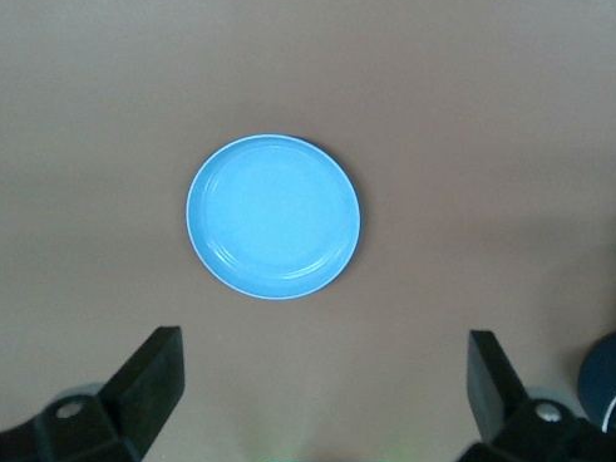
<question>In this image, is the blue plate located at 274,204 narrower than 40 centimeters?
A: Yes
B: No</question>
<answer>A</answer>
